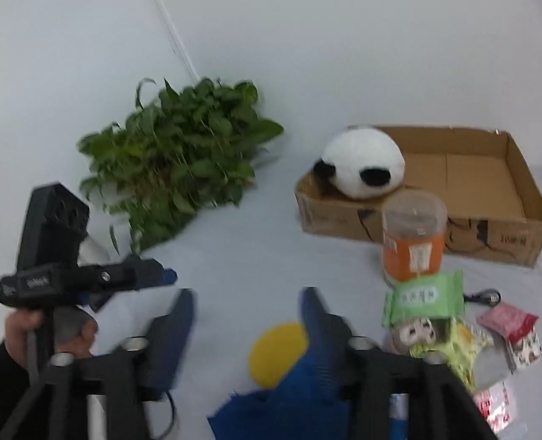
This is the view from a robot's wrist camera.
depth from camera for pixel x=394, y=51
43.4 centimetres or so.

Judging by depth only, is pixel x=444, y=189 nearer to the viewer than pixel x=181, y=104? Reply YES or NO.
YES.

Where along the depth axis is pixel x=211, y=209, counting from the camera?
66.8 centimetres from the camera.

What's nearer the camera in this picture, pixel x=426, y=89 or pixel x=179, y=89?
Going with pixel x=426, y=89.

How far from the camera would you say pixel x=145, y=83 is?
The depth is 69.4 centimetres.

